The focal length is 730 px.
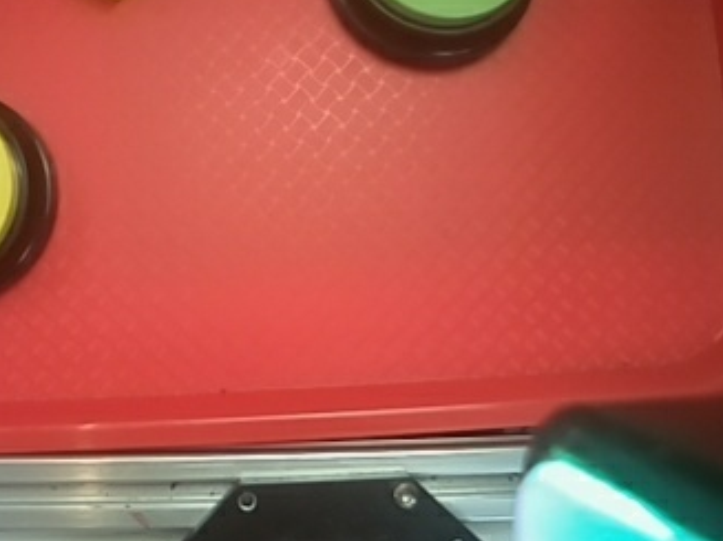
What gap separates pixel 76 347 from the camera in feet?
0.937

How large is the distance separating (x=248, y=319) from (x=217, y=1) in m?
0.136

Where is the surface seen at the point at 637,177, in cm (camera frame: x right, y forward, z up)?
(11.9, 32.6, 4.0)

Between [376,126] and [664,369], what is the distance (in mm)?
158

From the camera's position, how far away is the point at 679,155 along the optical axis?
33.0 centimetres

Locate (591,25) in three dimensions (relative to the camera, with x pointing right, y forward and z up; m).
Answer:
(0.101, 0.327, 0.107)

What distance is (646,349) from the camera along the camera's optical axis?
0.322 m

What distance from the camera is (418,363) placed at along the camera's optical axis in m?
0.307

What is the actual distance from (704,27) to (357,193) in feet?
0.572

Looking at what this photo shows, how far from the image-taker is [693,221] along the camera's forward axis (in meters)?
0.329

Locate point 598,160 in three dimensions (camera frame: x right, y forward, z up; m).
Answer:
(0.101, 0.324, 0.047)

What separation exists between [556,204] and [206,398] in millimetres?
167

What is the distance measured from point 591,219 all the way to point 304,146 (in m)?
0.126

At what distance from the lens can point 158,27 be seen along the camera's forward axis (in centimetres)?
29.8

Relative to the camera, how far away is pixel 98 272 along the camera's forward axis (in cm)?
28.9

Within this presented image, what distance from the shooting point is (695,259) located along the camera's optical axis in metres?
0.328

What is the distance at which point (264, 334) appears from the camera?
298 mm

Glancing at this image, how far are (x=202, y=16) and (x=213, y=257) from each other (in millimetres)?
103
